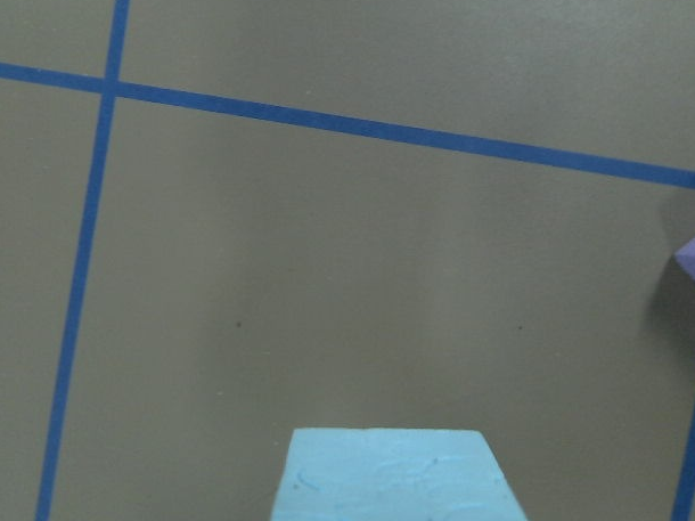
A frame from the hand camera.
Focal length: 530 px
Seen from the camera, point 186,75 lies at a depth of 33.4 centimetres.
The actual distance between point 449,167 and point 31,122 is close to 27.7 centimetres.
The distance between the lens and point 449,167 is 31.8 centimetres.
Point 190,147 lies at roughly 33.6 centimetres from the camera.
